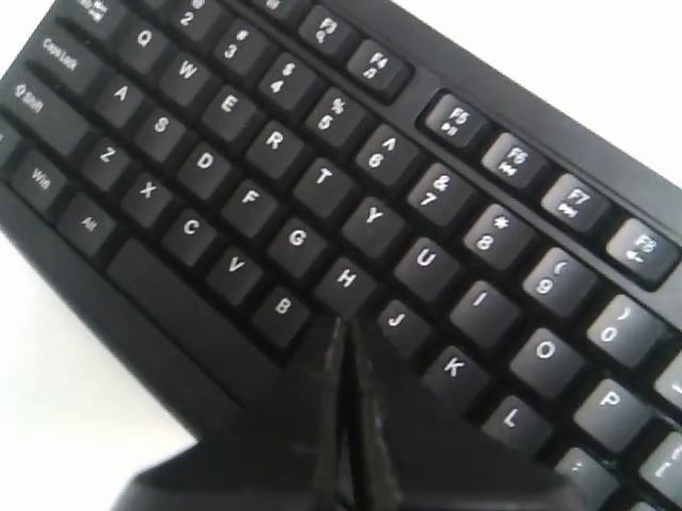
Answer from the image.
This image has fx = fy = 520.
For the keyboard at <228, 170>, give the up-or-down offset from the gripper's boresight in the wrist image. Report lengths in meters. Answer: up 0.035m
What's the along-axis gap between the gripper tips and the keyboard at <228, 170>? Report lengths in meters. Answer: ~0.058m
Tell me which way, left or right, the TCP should go for the keyboard at <228, 170>. Answer: left
